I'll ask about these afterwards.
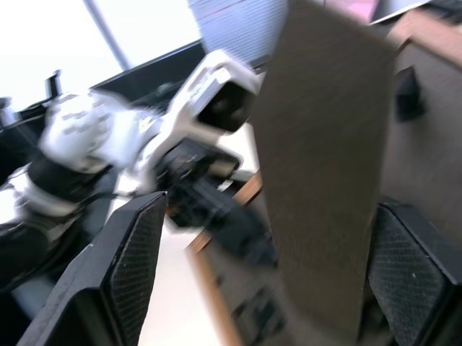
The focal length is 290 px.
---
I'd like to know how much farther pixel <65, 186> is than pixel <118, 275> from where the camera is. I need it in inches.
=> 8.0 in
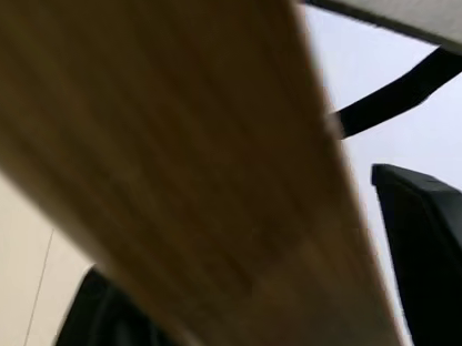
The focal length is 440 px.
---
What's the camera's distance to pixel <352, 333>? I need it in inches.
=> 2.9 in
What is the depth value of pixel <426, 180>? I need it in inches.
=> 3.3 in
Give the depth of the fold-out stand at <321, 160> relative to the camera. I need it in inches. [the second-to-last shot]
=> 3.1 in
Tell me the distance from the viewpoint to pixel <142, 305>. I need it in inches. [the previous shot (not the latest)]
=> 2.9 in
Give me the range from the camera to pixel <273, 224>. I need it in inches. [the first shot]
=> 3.7 in
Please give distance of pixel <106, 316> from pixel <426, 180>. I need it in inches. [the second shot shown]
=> 2.4 in
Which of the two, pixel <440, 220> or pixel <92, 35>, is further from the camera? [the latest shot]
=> Pixel <440, 220>
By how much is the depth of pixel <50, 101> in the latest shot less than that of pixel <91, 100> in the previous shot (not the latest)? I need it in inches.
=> 7.2 in
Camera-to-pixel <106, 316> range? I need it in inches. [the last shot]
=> 2.5 in
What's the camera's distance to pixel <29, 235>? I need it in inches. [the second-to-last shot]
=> 10.6 in
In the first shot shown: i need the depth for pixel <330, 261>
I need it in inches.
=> 3.7 in
